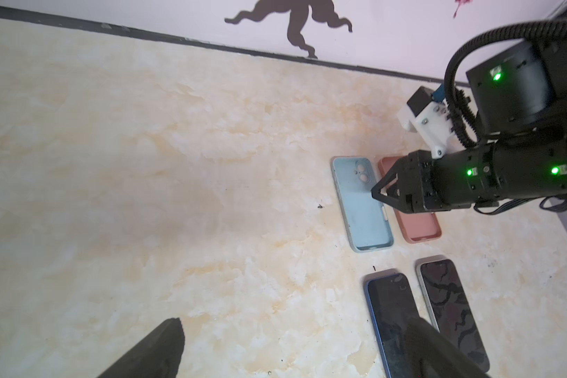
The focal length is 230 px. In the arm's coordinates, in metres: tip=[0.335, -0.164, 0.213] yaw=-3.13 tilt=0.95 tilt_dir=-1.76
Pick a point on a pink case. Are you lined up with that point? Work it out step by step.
Pink case: at (418, 224)
Going straight down, the gripper lands at: (245, 326)
Gap right in the image ≈ 0.278 m
Gap up in the image ≈ 0.143 m
Image right, in the arm's axes = (cos(yaw), sin(yaw)) = (cos(-3.13), sin(-3.13)) = (-1.000, -0.012)
Image up, in the arm's axes = (-sin(yaw), cos(yaw)) = (0.012, -1.000)
Move = gap right * image right + gap up * image up = 0.278 * (-1.000, -0.012) + 0.143 * (0.012, -1.000) = (-0.276, -0.146) m
New position = tip + move = (0.335, -0.164) + (-0.276, -0.146) = (0.059, -0.310) m
Distance to move = sqrt((-0.276)^2 + (-0.146)^2) = 0.312 m
Lined up (within 0.02 m)? 0.312 >= 0.02, so no
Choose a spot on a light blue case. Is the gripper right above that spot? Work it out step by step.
Light blue case: at (361, 206)
Going straight down, the gripper lands at: (245, 326)
Gap right in the image ≈ 0.171 m
Gap up in the image ≈ 0.161 m
Image right, in the arm's axes = (cos(yaw), sin(yaw)) = (cos(-3.13), sin(-3.13)) = (-1.000, -0.012)
Image up, in the arm's axes = (-sin(yaw), cos(yaw)) = (0.012, -1.000)
Move = gap right * image right + gap up * image up = 0.171 * (-1.000, -0.012) + 0.161 * (0.012, -1.000) = (-0.169, -0.163) m
New position = tip + move = (0.335, -0.164) + (-0.169, -0.163) = (0.166, -0.327) m
Distance to move = sqrt((-0.169)^2 + (-0.163)^2) = 0.235 m
Lined up (within 0.02 m)? 0.235 >= 0.02, so no
